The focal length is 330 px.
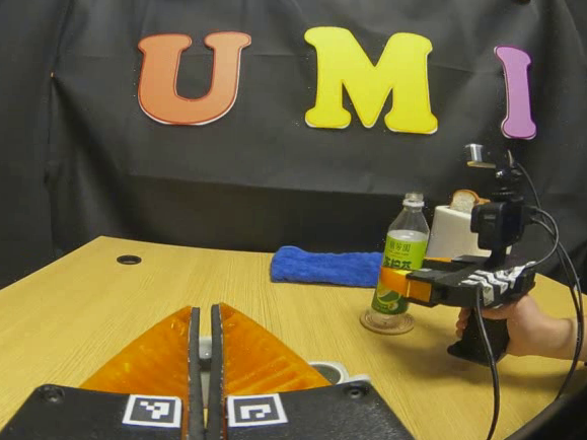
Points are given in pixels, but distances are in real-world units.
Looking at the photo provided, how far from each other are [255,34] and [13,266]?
40.68 inches

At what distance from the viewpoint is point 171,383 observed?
0.086 metres

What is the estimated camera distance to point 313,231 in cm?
82.2

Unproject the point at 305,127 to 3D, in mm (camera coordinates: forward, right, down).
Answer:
(773, 37, -256)

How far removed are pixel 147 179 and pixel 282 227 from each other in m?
0.382

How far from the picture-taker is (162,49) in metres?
0.741

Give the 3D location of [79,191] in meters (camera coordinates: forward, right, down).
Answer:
(0.793, -0.619, -0.081)

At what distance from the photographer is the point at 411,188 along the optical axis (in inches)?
31.15

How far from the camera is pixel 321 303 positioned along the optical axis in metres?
0.571

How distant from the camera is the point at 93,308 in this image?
1.355ft

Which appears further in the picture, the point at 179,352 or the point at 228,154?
the point at 228,154

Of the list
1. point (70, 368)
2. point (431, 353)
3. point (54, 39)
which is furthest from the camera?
point (54, 39)

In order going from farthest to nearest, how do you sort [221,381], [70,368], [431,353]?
1. [431,353]
2. [70,368]
3. [221,381]

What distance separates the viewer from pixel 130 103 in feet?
2.453

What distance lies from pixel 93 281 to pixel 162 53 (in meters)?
0.717

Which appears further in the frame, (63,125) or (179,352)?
(63,125)

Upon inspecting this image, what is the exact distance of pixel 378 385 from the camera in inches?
13.25

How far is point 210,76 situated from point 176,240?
1.690 ft

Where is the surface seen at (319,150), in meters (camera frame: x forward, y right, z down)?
(0.780, 0.069, -0.189)

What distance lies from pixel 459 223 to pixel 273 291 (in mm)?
433

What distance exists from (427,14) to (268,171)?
0.708 m

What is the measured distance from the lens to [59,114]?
2.350ft

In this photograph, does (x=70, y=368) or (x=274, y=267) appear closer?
(x=70, y=368)
